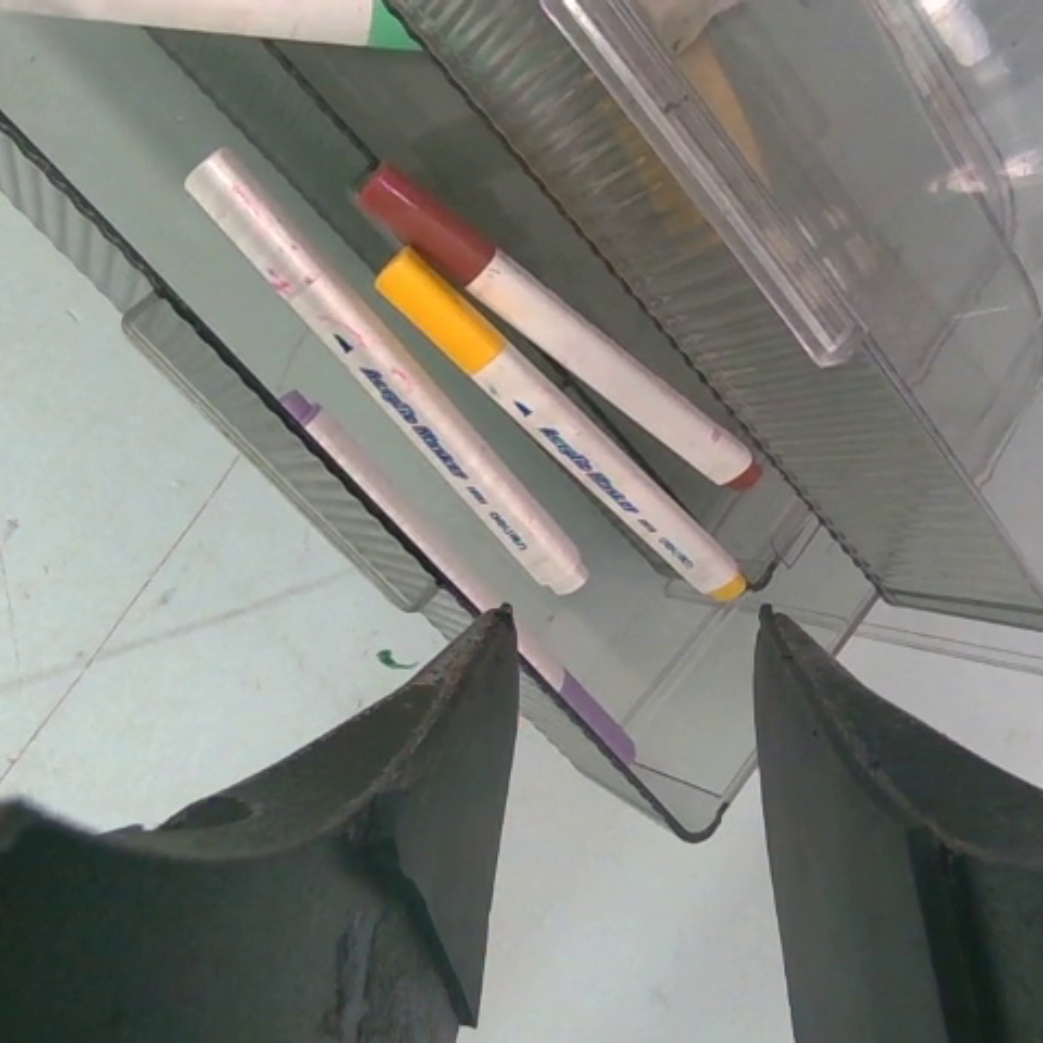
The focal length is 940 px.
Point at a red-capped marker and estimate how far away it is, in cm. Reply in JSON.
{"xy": [448, 240], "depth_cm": 20.8}
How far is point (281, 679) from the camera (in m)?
0.261
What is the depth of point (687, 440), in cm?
24.4
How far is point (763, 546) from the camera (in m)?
0.270
